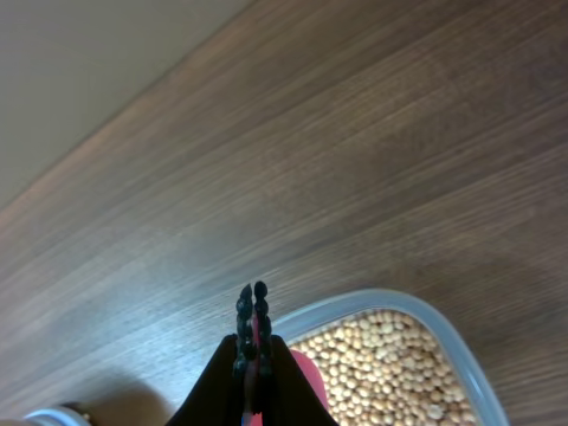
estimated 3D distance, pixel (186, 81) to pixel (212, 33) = 2.1 in
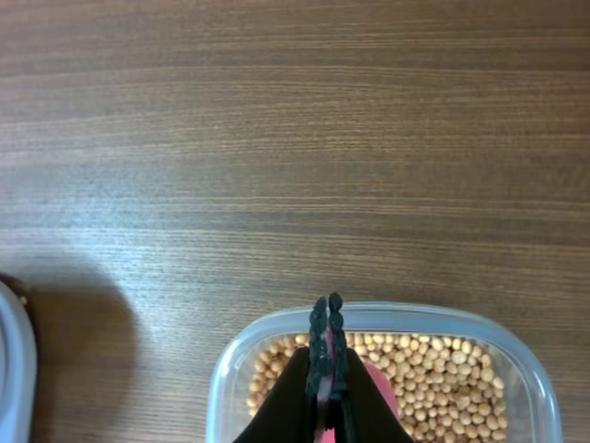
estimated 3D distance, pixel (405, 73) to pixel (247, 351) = 8.4 in
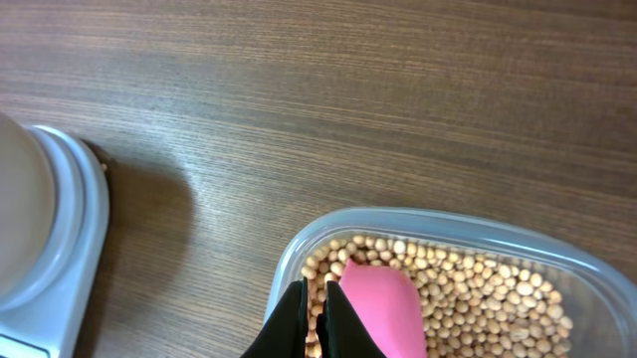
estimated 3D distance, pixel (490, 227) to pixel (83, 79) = 13.8 in
